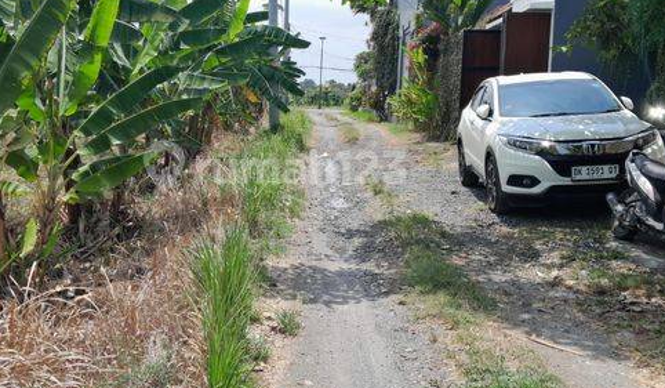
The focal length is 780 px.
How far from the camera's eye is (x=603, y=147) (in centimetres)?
853

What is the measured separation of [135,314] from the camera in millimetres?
4686

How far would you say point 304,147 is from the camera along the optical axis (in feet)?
58.6

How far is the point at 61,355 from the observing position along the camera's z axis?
4103 mm

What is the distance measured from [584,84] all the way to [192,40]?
4.94m

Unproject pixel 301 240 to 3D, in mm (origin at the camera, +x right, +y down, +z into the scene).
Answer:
(-352, 525, 8717)

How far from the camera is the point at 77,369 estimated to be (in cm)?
415

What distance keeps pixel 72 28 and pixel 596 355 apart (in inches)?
202

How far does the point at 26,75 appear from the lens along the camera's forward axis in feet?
17.8

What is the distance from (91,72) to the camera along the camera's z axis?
619cm

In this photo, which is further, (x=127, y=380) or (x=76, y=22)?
(x=76, y=22)

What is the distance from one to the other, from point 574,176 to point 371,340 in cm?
404

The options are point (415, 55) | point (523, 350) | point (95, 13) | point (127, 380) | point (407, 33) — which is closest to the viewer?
point (127, 380)

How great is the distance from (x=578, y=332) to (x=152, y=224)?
169 inches

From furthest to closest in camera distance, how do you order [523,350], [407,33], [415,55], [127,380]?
[407,33] > [415,55] > [523,350] > [127,380]

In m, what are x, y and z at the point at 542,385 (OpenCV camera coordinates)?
(1.13, 1.03, 4.32)

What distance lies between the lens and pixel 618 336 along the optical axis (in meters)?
5.45

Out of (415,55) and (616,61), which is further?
(415,55)

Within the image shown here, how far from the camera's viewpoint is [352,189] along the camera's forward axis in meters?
12.3

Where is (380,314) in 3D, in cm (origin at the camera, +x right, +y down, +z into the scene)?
(36, 92, 602)

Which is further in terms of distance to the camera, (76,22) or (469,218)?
(469,218)

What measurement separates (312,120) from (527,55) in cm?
1420

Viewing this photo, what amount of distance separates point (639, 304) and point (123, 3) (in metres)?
5.15
